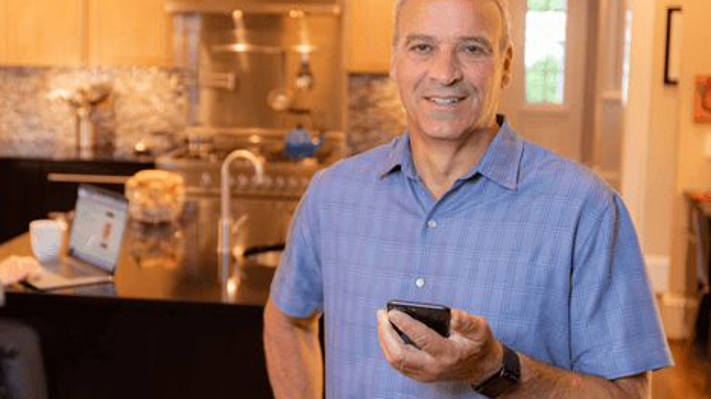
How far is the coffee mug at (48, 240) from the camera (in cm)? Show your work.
Opposite edges: (48, 218), (48, 262)
Actual size ≈ 14.4 cm
Apparent size = 262 - 218 = 44 px
Focal length ≈ 1070 px
Distance = focal length * actual size / apparent size = 1070 * 14.4 / 44 = 350.2 cm
